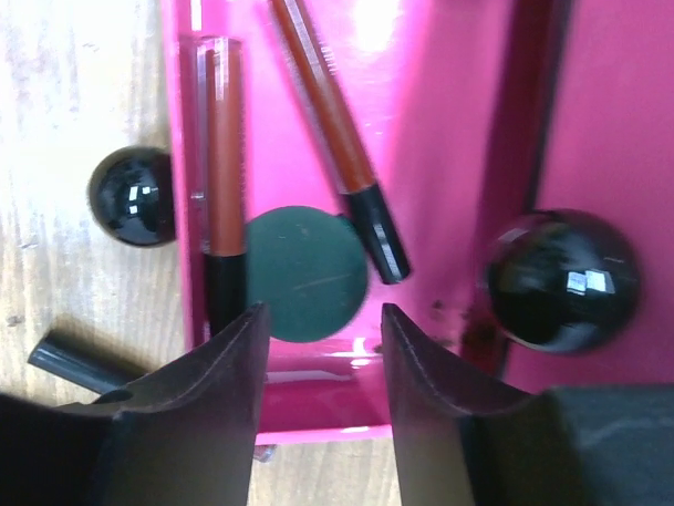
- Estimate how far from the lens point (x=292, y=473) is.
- about 21.3 cm
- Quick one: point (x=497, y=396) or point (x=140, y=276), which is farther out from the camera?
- point (x=140, y=276)
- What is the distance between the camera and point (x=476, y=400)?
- about 6.8 cm
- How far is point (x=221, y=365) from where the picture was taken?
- about 9.3 cm
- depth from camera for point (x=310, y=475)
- about 21.7 cm
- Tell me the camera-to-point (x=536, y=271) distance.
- about 8.2 cm
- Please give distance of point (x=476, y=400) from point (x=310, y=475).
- about 17.7 cm
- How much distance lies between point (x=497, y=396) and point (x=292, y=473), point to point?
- about 17.3 cm
